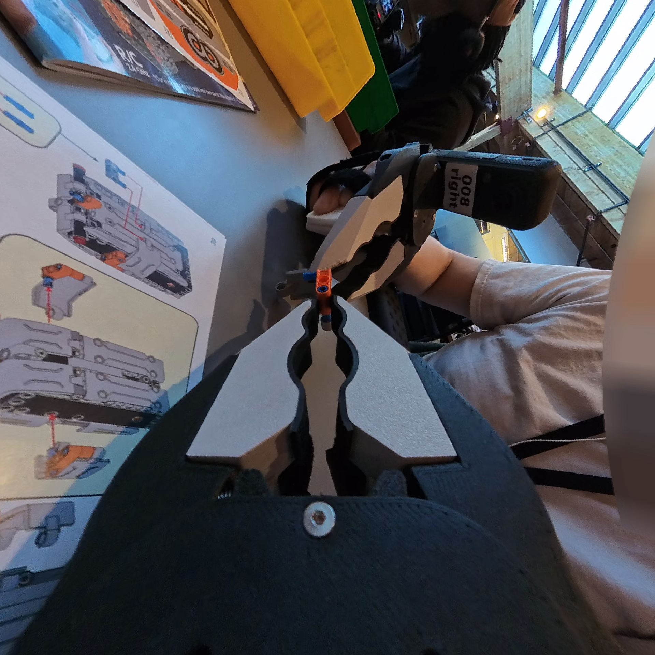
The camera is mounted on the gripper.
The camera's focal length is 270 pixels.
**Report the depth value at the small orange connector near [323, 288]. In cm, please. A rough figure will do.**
It's about 15 centimeters away.

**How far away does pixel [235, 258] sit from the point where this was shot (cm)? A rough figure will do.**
The depth is 16 centimeters.

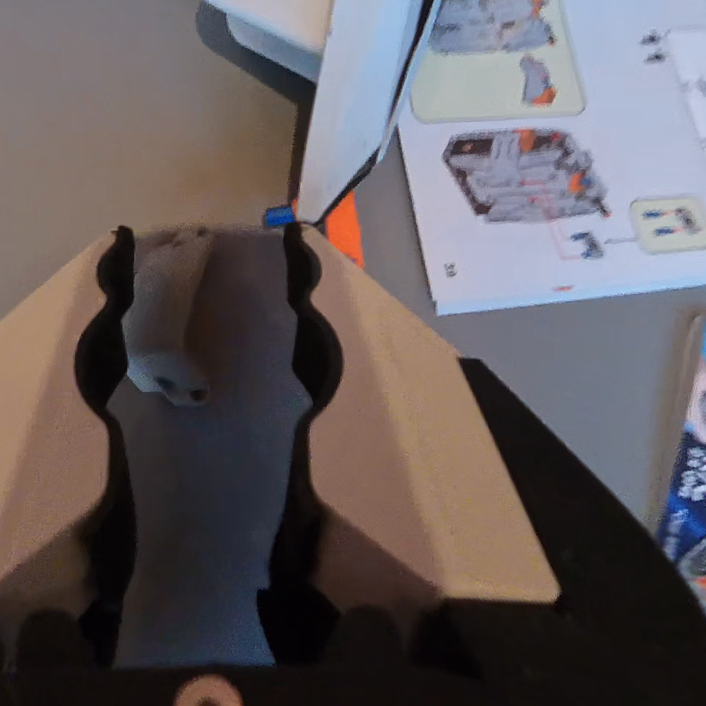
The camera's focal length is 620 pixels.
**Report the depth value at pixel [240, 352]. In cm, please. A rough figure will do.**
It's about 17 centimeters away.

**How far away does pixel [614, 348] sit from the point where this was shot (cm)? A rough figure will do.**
The depth is 21 centimeters.

